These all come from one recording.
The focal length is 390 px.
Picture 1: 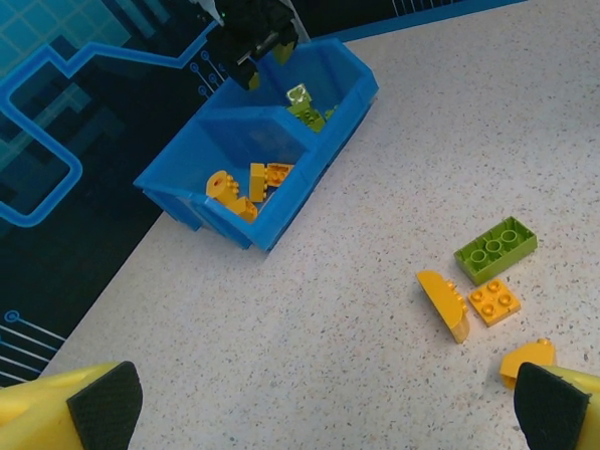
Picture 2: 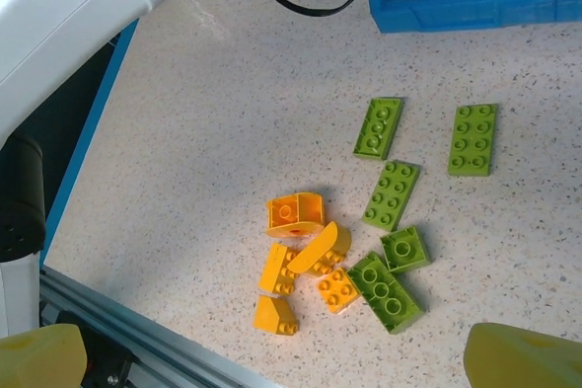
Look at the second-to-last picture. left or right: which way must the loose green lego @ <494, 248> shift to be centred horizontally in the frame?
left

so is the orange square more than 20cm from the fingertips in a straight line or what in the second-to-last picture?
yes

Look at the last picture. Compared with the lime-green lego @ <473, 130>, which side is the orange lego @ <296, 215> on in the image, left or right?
left

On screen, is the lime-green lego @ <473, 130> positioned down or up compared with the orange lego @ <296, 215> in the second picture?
up

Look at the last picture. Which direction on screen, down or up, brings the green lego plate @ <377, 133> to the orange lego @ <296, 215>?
down

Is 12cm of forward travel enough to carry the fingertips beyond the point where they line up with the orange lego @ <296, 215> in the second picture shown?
no

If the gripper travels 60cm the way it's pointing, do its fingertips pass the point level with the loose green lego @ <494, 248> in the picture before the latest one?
yes

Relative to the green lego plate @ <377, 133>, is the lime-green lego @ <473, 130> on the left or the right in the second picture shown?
right

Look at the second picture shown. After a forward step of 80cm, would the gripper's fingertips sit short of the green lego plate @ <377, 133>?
no

